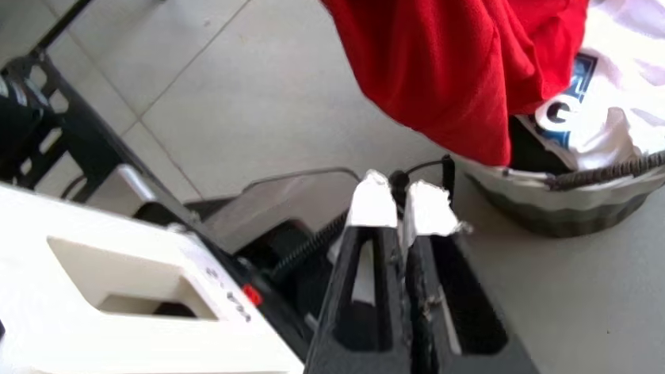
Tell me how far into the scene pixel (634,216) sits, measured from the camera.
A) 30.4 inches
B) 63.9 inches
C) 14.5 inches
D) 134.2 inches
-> A
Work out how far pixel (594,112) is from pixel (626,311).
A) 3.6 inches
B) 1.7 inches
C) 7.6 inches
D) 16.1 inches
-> D
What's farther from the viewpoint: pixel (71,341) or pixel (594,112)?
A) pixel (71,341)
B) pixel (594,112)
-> B
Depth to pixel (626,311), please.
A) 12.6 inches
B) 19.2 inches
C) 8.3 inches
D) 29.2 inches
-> D
